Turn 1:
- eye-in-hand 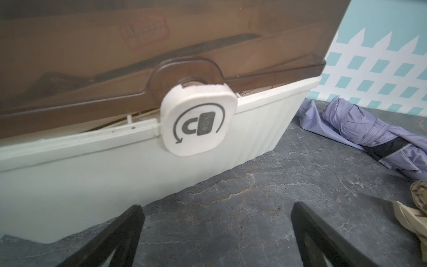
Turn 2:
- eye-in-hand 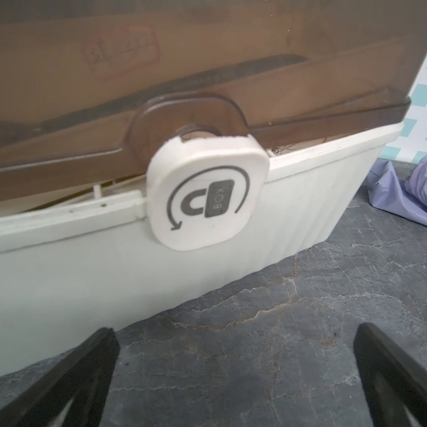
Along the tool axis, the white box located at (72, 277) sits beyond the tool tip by 2.0 cm.
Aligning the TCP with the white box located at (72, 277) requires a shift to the left.
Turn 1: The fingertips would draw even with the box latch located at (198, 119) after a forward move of 1.9 cm.
